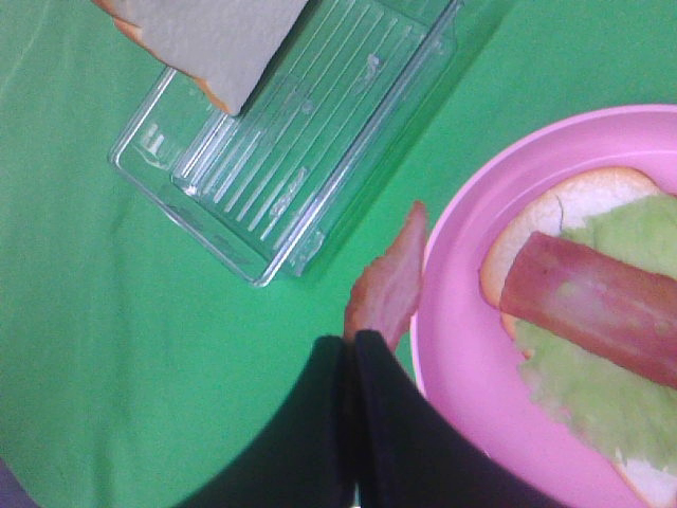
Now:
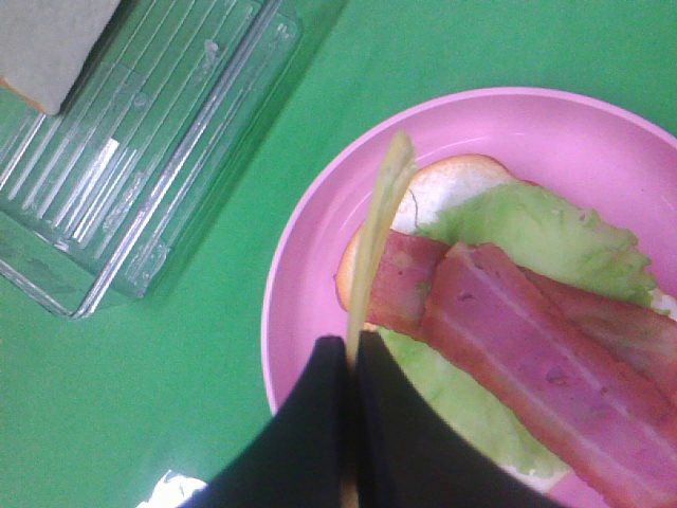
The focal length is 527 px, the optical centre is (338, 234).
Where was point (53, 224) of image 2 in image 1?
[226, 208]
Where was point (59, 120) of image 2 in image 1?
[238, 120]
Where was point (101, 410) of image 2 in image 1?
[257, 369]
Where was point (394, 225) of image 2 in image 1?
[540, 228]
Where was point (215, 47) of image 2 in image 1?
[376, 60]
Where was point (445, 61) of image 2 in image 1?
[595, 79]
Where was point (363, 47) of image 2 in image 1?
[514, 63]
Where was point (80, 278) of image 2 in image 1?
[251, 255]
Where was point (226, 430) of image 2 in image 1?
hidden
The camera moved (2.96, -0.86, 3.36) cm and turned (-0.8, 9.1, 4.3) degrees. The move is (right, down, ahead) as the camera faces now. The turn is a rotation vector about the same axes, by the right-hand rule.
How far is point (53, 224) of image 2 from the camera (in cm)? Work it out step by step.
In image 1: (226, 208)
Lens distortion: small
With the camera's turn undone = (226, 208) rotated by (0.8, -9.1, -4.3) degrees = (133, 211)
Shift in x = 133 - 53 = 80 px
Pixels from centre = 133 - 338 = -205 px
Depth = (focal length × move right - pixels from centre × move ahead) / shift = (527 × 2.96 - (-205) × 3.36) / 80 = (1559.92 - (-688.8)) / 80 = 2248.72 / 80 = 28.1 cm
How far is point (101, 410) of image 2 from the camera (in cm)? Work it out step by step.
In image 1: (257, 369)
Lens distortion: small
With the camera's turn undone = (257, 369) rotated by (0.8, -9.1, -4.3) degrees = (180, 375)
Shift in x = 180 - 101 = 79 px
Pixels from centre = 180 - 338 = -158 px
Depth = (focal length × move right - pixels from centre × move ahead) / shift = (527 × 2.96 - (-158) × 3.36) / 79 = (1559.92 - (-530.88)) / 79 = 2090.8 / 79 = 26.5 cm
